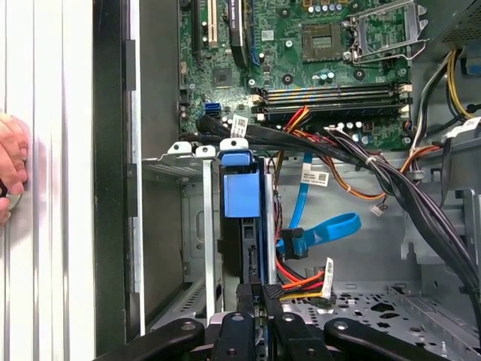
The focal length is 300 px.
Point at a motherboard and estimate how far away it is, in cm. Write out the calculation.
Location: (261, 59)
Edge pixels: (180, 75), (409, 75)
Apparent size = 409 - 180 = 229 px
Actual size ≈ 24.3 cm
Distance = focal length × actual size / apparent size = 300 × 24.3 / 229 = 31.8 cm
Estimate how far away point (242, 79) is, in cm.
32.6
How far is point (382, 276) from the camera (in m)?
0.317
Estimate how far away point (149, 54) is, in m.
0.236
